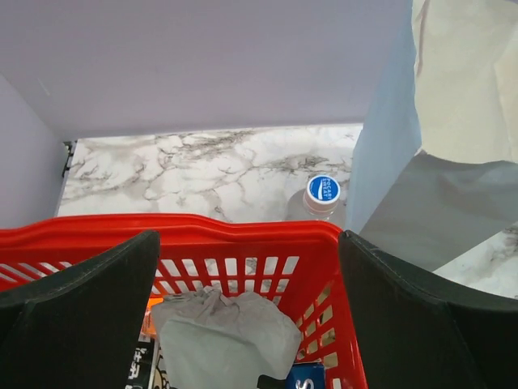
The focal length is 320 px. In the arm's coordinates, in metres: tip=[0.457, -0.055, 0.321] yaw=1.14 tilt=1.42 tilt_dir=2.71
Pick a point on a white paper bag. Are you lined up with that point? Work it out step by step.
White paper bag: at (434, 186)
Going straight down, the gripper lands at: (250, 299)
Offset right in the image: about 0.149 m
Offset up in the image: about 0.080 m
Image right, in the arm's axes = (cos(yaw), sin(yaw)) = (cos(1.14), sin(1.14)) = (0.418, 0.909)
Image up, in the arm's axes = (-sin(yaw), cos(yaw)) = (-0.909, 0.418)
Move = offset right * image right + offset up * image up = 0.149 * (0.418, 0.909) + 0.080 * (-0.909, 0.418) = (-0.010, 0.169) m
Goal = tip + move = (0.457, -0.055) + (-0.010, 0.169) = (0.447, 0.114) m
Length of the move = sqrt((-0.010)^2 + 0.169^2) = 0.169 m
Lined up (within 0.02 m)? 0.169 >= 0.02, so no
